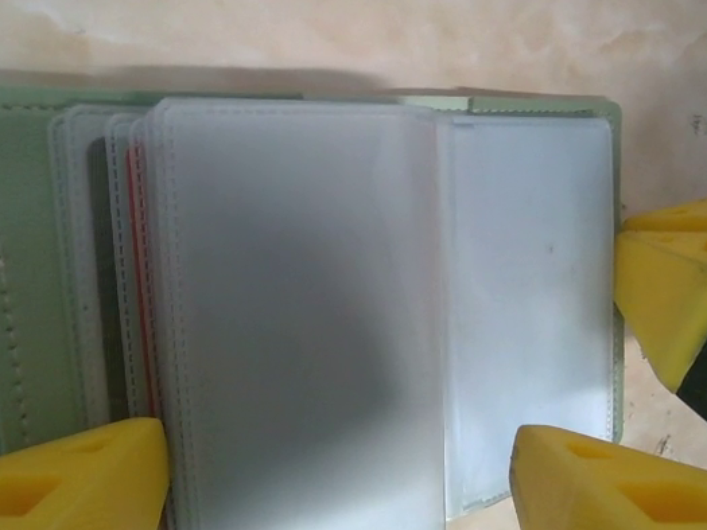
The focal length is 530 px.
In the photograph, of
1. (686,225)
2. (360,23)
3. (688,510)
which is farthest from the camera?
(686,225)

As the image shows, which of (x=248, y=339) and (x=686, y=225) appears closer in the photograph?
(x=248, y=339)

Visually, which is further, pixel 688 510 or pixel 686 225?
pixel 686 225

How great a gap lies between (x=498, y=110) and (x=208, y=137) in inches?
3.12

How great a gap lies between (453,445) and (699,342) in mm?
62

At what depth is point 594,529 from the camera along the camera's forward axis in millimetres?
67

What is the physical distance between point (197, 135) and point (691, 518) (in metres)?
0.089

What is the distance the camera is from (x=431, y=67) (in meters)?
0.123

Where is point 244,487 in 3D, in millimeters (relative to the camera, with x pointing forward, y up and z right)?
(94, -40, -19)

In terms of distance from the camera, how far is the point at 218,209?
88 millimetres

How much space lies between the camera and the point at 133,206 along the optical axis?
0.285 feet

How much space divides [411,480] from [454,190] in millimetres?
64

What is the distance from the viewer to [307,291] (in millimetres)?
96

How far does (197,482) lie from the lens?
0.091 m

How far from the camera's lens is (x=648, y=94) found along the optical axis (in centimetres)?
16.4

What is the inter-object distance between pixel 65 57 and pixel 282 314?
0.057m

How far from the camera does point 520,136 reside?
0.127 meters

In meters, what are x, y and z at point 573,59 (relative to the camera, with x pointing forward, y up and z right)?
(0.146, 0.057, 0.060)

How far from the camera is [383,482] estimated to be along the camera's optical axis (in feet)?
0.358

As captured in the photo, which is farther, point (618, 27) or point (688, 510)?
point (618, 27)

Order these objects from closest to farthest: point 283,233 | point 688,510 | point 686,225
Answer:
point 688,510 → point 283,233 → point 686,225

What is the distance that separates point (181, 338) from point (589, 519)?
0.213 feet

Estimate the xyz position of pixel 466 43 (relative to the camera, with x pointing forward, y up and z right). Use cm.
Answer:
(12.8, 5.4, 2.7)
